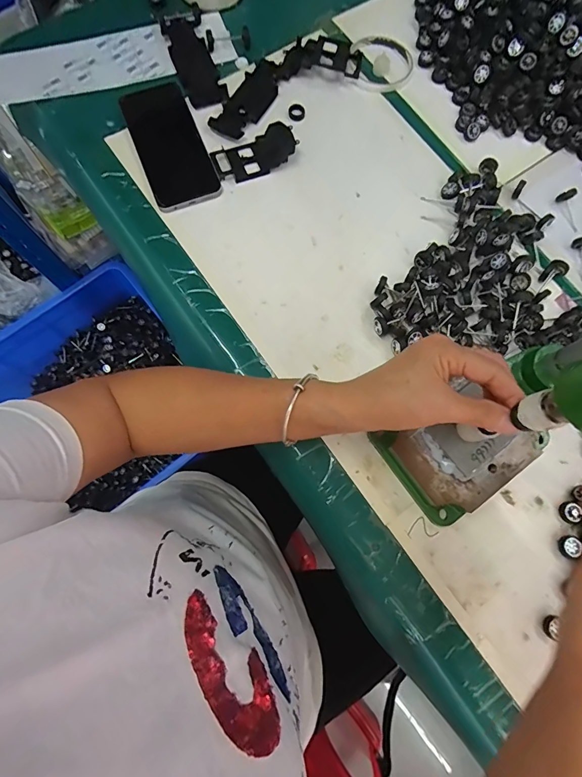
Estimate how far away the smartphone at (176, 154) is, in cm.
44.9
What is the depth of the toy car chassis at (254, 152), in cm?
44.9
